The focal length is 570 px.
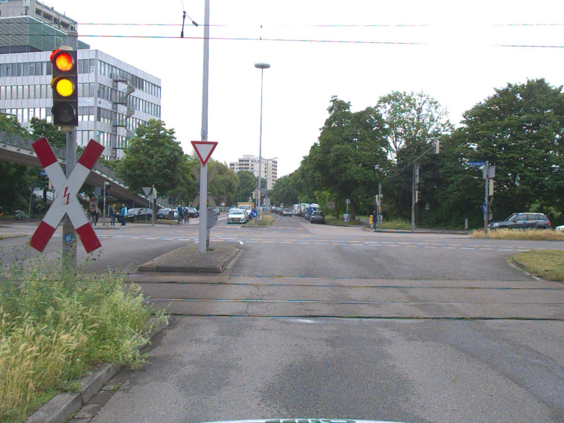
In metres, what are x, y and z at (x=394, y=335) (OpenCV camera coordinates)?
(1.38, 1.45, 7.02)

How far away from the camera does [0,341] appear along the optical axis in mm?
4618

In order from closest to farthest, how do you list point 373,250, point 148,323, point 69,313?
point 69,313, point 148,323, point 373,250

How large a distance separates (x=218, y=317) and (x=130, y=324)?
2355mm

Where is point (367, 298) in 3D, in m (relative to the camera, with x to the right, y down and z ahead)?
(1.51, 1.46, 10.02)

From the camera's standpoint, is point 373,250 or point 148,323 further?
point 373,250

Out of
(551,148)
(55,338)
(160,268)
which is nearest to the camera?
(55,338)

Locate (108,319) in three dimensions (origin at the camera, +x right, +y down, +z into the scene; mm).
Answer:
(-1753, 1040, 5743)

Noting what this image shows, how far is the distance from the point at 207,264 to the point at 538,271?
8.40 metres

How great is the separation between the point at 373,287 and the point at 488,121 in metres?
48.0

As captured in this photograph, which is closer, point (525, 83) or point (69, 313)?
point (69, 313)

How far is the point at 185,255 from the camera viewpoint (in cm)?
1624

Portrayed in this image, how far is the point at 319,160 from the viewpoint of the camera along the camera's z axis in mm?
66813

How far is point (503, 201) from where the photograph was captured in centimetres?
5782

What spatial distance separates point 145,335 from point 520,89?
55.9 metres

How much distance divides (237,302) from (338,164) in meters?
56.8

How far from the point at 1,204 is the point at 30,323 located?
2453 inches

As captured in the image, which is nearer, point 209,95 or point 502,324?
point 502,324

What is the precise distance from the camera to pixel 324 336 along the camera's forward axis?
6.87 metres

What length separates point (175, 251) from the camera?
17.2 meters

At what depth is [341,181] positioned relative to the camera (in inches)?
2602

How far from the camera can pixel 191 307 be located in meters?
8.73

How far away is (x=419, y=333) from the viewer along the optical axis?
7.22 meters
